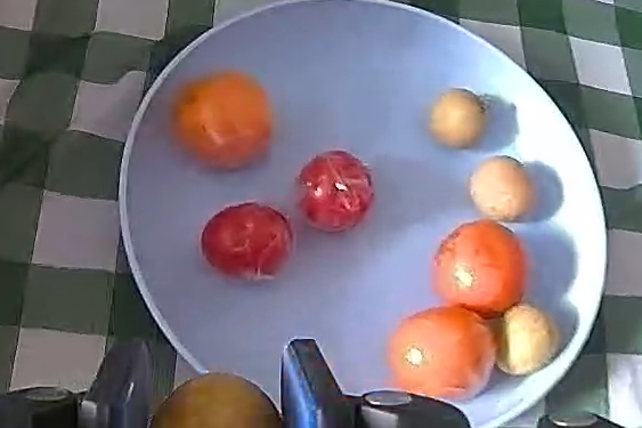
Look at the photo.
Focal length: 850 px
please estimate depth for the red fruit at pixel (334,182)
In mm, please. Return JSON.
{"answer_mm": 319}
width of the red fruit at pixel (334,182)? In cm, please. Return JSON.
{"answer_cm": 3}
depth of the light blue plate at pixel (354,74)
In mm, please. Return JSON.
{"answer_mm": 365}
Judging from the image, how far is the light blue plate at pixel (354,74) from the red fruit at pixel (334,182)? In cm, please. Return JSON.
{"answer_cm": 7}
